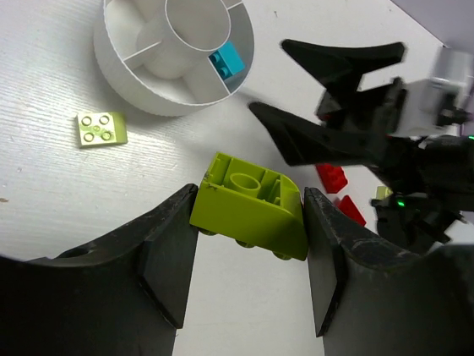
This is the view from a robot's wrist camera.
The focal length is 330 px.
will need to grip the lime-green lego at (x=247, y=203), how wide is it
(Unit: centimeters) 3.9 cm
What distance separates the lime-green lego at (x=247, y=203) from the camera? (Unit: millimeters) 117 mm
